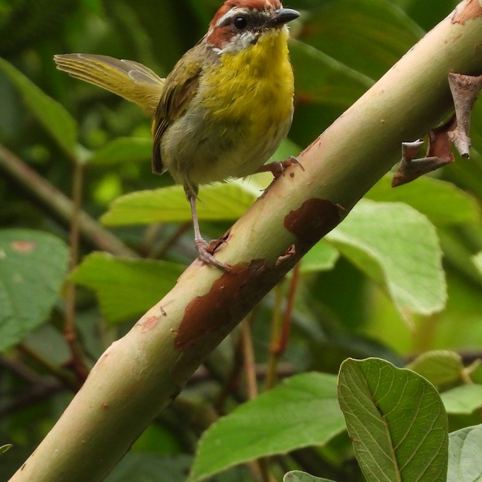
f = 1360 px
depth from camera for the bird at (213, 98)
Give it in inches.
The camera is 17.5 in from the bird at (213, 98).
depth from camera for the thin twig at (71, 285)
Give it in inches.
The camera is 16.4 in from the thin twig at (71, 285).
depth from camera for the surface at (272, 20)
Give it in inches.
The camera is 17.9 in from the surface at (272, 20).
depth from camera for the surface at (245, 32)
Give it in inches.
The camera is 17.9 in from the surface at (245, 32).
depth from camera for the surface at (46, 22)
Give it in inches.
The camera is 19.8 in from the surface at (46, 22).
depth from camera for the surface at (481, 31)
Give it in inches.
The camera is 11.2 in from the surface at (481, 31).
